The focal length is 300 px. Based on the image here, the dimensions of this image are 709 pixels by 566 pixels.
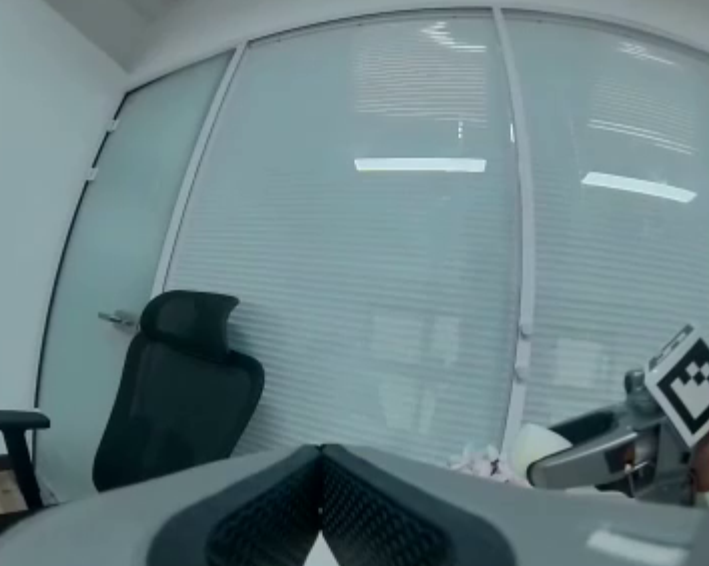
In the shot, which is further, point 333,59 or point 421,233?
point 333,59

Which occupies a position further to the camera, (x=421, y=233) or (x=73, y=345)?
(x=73, y=345)

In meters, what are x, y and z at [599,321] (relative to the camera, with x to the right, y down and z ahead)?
(0.590, 0.082, 0.629)

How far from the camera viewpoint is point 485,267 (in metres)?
0.729

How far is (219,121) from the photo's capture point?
108.1 cm

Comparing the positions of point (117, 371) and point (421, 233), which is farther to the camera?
point (117, 371)

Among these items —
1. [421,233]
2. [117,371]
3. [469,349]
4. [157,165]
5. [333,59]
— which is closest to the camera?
[469,349]

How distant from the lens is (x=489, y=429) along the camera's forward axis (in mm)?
634

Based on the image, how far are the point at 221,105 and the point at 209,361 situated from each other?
3.445 ft

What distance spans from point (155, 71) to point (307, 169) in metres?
1.388

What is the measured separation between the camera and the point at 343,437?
70.2 centimetres

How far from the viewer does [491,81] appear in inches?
33.47

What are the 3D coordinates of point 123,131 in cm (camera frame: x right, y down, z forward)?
(-124.7, -87.1, 130.3)

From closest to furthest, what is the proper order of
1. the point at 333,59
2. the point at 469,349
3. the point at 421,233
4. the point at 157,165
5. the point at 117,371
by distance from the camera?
the point at 469,349 → the point at 421,233 → the point at 117,371 → the point at 333,59 → the point at 157,165

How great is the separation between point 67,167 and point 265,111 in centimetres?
122.1

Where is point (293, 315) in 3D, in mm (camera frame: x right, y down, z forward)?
(-167, 88, 812)

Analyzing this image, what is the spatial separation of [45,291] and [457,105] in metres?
2.035

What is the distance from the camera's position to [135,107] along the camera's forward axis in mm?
1339

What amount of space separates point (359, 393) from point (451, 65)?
107.5cm

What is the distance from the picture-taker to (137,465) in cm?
58.7

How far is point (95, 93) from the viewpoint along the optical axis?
4.073 feet

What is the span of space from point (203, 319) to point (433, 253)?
609 mm

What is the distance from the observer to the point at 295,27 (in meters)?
1.109
